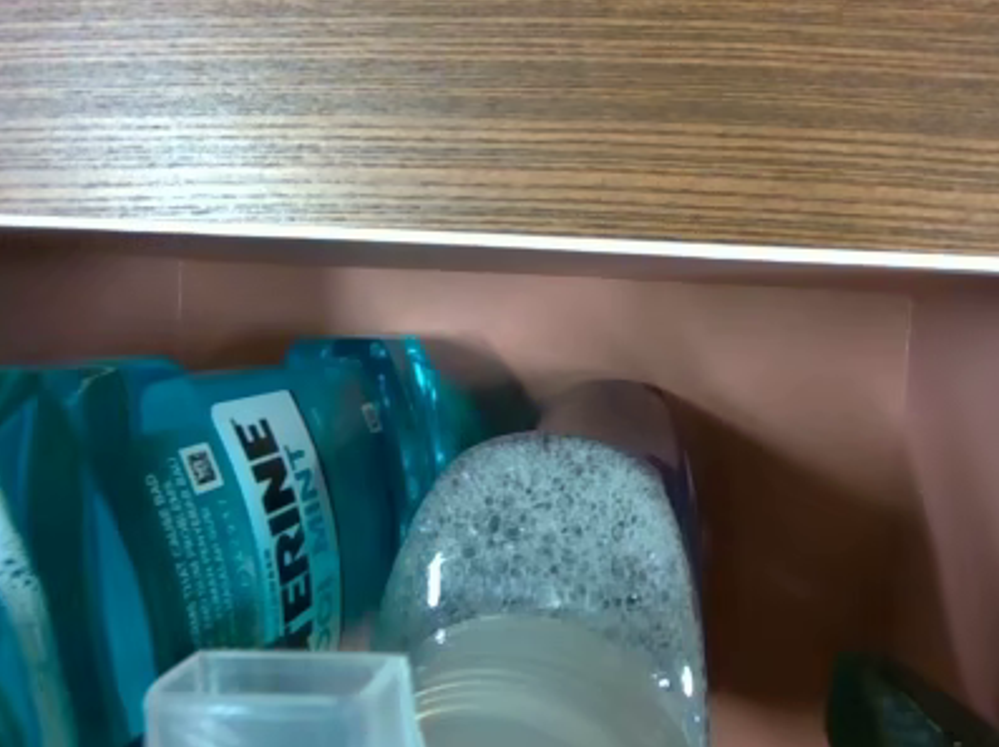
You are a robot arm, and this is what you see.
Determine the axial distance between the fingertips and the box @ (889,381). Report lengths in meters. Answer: ~0.111 meters
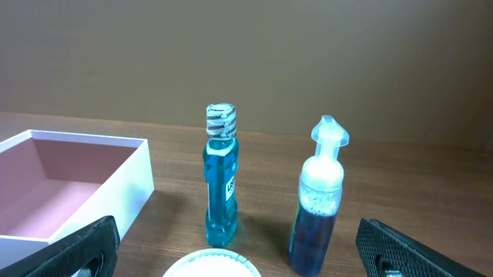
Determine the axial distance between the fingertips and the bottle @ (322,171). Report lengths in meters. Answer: ~0.138 meters
